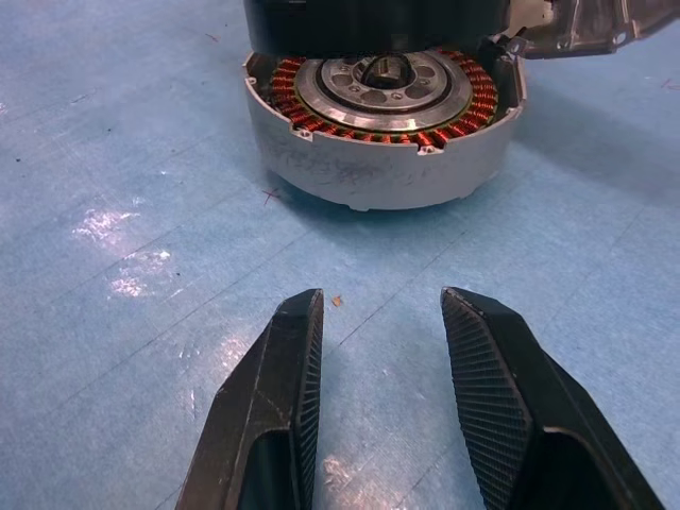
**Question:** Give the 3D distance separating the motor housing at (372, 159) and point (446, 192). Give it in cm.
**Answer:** That's roughly 2.8 centimeters.

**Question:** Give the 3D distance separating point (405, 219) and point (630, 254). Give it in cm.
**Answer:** That's roughly 7.2 centimeters.

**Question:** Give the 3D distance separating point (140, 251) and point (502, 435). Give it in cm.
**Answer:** That's roughly 11.7 centimeters.

